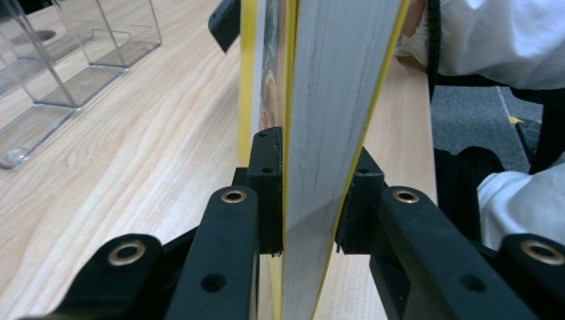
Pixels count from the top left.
Q: What's the distance from my viewpoint to the surface at 148,188?
A. 35.9 cm B. 21.3 cm C. 60.7 cm
A: B.
Q: is the surface at 132,156 closer than 10 cm to the camera
A. No B. Yes
A: A.
Q: Give me the range from the camera to the surface at 15,184.
A. 21.5 cm B. 42.3 cm C. 5.5 cm D. 10.9 cm
A: A.
Q: whether the surface at 61,268 is farther from the viewer than the surface at 449,40
A. No B. Yes
A: A.
